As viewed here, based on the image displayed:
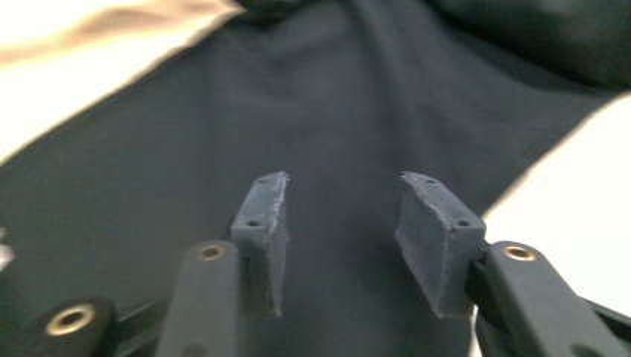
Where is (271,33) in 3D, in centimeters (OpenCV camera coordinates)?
(-2.9, -9.8, 21.9)

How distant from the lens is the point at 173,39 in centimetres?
23.2

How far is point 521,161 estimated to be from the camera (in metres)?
0.15

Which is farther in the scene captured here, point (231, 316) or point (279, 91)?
point (279, 91)

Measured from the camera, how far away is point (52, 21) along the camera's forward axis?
0.26 meters

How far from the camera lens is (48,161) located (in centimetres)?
18.8

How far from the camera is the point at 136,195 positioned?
0.559ft

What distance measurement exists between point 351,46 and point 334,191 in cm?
10.1

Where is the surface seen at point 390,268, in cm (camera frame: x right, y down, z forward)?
(3.2, 3.9, 13.9)

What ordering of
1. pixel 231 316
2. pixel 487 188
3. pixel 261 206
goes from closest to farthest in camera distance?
1. pixel 231 316
2. pixel 261 206
3. pixel 487 188

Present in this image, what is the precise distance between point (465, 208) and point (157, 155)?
0.16m

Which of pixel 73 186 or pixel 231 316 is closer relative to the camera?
pixel 231 316

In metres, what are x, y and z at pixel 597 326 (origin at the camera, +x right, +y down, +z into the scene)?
(0.044, 0.023, 0.050)

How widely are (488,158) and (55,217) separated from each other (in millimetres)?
224

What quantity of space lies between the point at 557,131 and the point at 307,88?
13.3cm

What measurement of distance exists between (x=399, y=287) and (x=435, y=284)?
5.7 centimetres

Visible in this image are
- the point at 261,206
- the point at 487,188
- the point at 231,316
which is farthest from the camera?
the point at 487,188

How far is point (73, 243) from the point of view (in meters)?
0.16

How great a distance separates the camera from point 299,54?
0.21m

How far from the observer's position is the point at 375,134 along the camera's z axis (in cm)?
17.1

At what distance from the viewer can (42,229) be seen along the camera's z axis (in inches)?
6.55

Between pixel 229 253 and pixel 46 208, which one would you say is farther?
pixel 46 208

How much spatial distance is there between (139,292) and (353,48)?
178 mm
